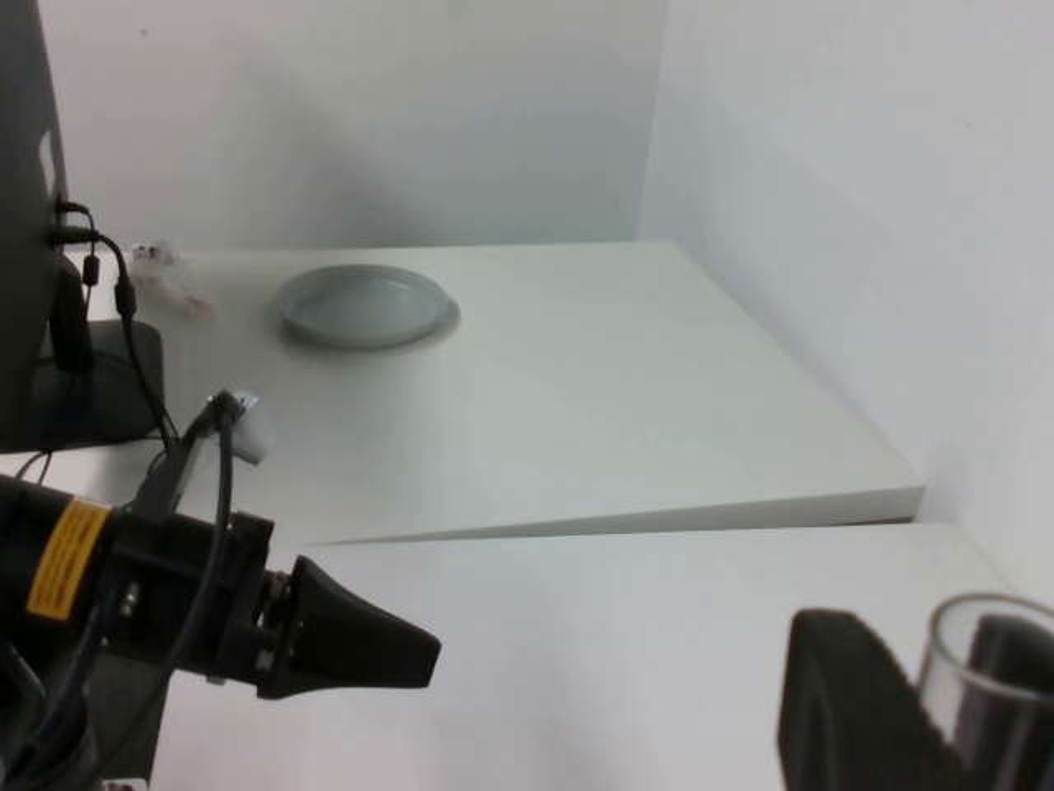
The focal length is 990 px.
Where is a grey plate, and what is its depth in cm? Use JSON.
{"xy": [359, 305], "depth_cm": 125.6}
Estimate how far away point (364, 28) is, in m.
1.601
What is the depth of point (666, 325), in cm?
121.8
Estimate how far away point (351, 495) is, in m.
0.873
